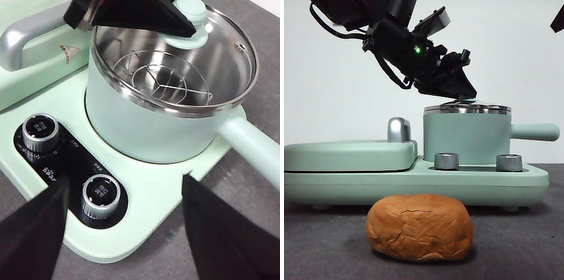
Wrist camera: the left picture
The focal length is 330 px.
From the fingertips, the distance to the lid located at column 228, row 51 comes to 9.7 inches.
